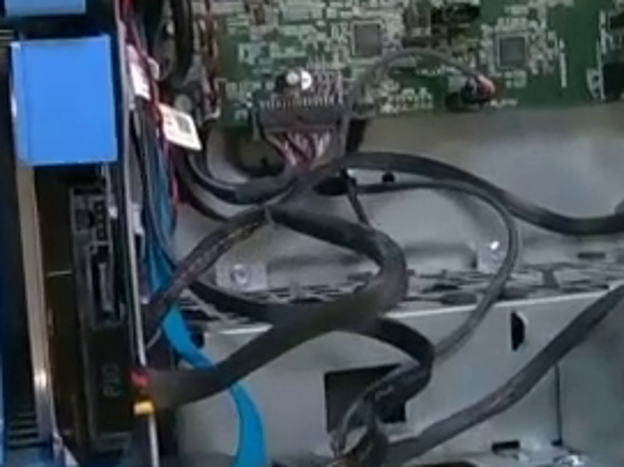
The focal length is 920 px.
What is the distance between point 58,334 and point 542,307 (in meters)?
0.15

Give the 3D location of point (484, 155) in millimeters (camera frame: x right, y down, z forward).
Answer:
(67, -31, 382)

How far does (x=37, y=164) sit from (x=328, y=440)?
0.13 metres

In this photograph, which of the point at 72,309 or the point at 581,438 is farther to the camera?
the point at 581,438

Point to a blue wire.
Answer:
(249,445)

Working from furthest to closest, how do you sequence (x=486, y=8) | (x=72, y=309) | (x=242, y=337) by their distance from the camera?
1. (x=486, y=8)
2. (x=242, y=337)
3. (x=72, y=309)

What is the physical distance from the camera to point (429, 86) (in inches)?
14.24

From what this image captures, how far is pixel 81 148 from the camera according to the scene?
185 mm

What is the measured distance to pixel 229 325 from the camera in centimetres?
26.3

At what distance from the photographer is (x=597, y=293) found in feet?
0.96

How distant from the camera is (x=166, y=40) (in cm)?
28.4

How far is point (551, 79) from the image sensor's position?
1.240ft

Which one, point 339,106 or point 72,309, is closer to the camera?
point 72,309

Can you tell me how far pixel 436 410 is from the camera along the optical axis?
10.91 inches

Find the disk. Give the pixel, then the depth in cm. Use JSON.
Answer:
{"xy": [93, 281], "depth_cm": 19.1}

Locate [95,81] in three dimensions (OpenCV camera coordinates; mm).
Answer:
(-45, -32, 186)

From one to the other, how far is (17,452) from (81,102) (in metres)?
0.09

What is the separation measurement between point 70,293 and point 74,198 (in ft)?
0.07

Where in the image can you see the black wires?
(387,281)

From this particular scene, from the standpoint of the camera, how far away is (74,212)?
190 millimetres
